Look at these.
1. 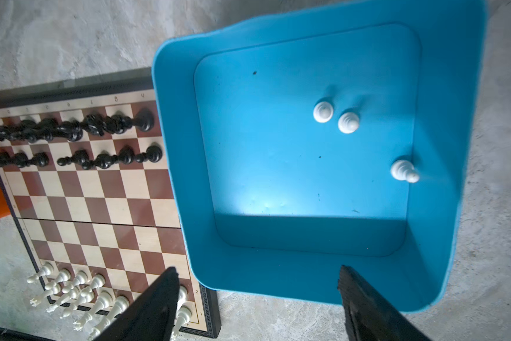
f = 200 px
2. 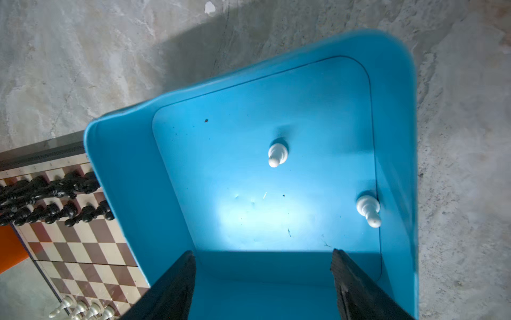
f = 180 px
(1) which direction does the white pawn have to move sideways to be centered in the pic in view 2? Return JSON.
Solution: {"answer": "right"}
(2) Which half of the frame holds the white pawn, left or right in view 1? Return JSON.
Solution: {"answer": "left"}
